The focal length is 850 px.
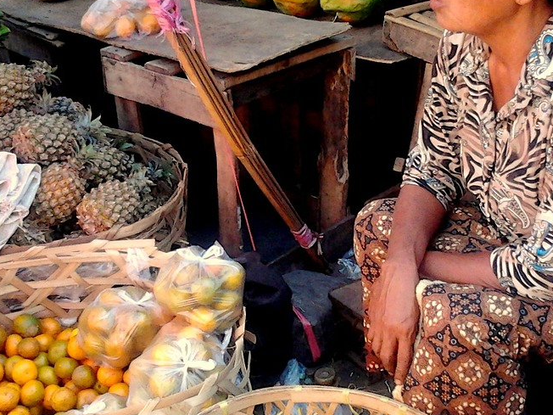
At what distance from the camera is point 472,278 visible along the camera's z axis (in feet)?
6.81

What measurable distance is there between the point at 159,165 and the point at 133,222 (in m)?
0.41

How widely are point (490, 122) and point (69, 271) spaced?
1.29m

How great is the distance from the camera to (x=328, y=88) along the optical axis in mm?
3104

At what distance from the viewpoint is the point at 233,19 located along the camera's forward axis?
126 inches

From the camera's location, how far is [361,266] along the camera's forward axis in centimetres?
240

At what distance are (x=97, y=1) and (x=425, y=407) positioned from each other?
2.06 meters

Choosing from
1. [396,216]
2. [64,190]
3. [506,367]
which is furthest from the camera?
[64,190]

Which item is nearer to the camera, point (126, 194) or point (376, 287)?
point (376, 287)

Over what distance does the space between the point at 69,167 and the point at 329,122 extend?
3.14ft

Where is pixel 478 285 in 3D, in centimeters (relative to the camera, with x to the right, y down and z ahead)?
(49, 19, 204)

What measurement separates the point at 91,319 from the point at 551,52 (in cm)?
136

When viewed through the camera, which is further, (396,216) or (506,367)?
(396,216)

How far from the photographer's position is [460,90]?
7.12 feet

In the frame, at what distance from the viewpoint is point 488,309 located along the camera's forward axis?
1.92m

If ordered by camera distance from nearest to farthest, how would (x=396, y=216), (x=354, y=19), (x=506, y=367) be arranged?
1. (x=506, y=367)
2. (x=396, y=216)
3. (x=354, y=19)

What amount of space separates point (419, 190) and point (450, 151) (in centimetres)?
14

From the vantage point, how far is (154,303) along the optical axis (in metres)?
2.34

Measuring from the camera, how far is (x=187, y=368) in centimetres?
211

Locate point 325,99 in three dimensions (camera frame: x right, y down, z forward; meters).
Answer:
(0.18, -0.40, 3.13)

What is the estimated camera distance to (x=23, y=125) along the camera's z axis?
9.68 ft

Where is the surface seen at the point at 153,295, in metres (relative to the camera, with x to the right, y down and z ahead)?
(-0.35, 0.25, 2.39)
